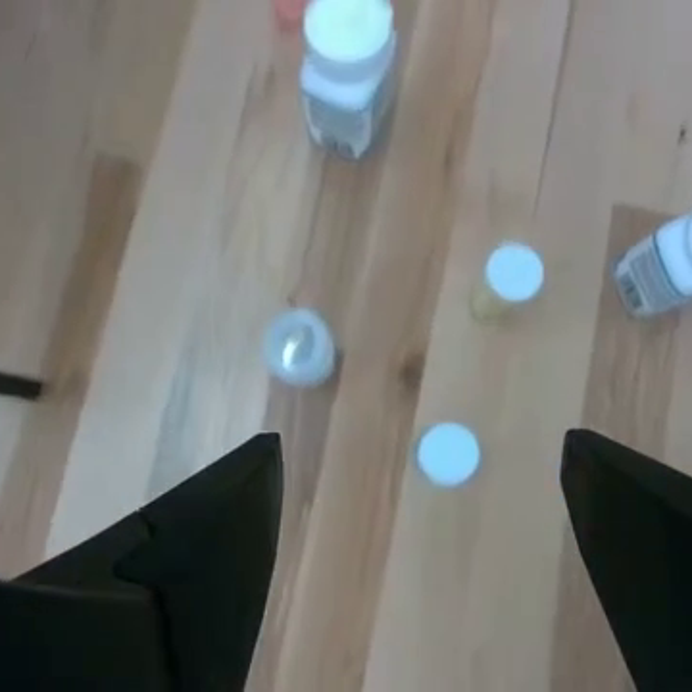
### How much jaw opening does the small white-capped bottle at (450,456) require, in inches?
Approx. 1.1 in.

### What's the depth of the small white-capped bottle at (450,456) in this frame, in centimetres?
Approx. 26.9 cm.

